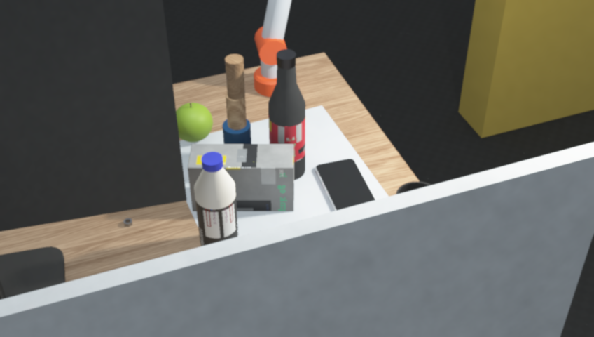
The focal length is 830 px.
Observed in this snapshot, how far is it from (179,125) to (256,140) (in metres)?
0.140

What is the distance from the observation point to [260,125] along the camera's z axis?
150.6 cm

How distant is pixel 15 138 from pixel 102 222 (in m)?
0.321

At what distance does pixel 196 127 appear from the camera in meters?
1.427

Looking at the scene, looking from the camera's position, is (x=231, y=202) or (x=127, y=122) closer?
(x=127, y=122)

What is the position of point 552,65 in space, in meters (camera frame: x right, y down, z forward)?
(0.843, -0.339, 2.730)

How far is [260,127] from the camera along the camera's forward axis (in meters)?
1.501

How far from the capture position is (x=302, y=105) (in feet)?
4.297

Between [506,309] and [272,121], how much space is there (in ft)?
1.621

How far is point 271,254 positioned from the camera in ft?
2.602

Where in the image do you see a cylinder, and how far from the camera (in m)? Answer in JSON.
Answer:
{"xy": [236, 113], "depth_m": 1.323}

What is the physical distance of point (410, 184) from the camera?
1246mm

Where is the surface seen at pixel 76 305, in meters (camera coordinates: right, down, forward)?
(-0.198, 0.123, 0.742)

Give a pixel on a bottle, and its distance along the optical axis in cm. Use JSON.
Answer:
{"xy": [215, 201], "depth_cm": 117.6}

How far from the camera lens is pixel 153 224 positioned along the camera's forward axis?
131.2 centimetres

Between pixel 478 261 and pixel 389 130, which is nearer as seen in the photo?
pixel 478 261

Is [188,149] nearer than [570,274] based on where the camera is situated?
No

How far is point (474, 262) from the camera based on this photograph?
3.028ft

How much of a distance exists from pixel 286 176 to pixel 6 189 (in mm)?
419
